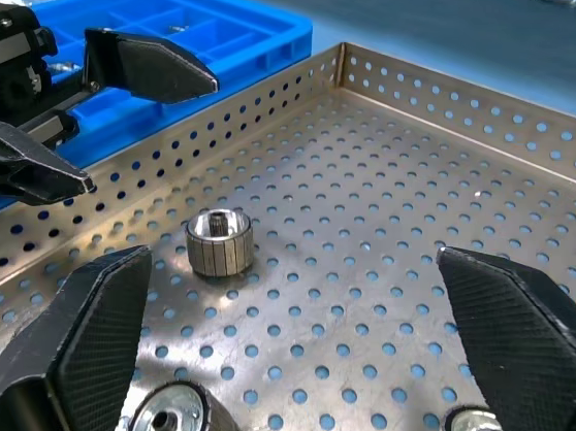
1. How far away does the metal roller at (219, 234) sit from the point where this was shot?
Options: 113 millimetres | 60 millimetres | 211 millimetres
211 millimetres
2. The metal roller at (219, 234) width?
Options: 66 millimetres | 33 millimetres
33 millimetres
